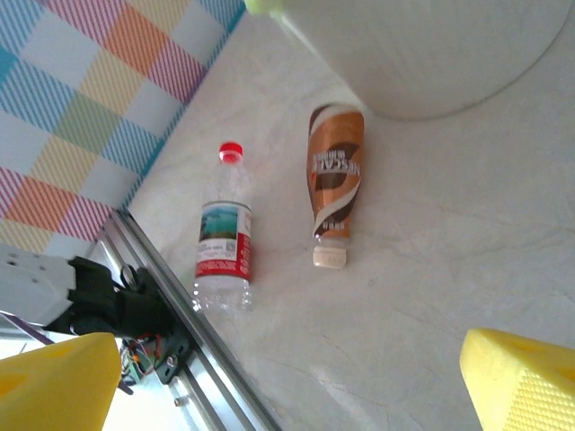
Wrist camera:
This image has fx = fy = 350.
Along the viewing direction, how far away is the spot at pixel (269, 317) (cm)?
39.4 centimetres
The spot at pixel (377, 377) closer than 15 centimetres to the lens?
no
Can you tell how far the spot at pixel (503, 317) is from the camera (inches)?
10.3 inches
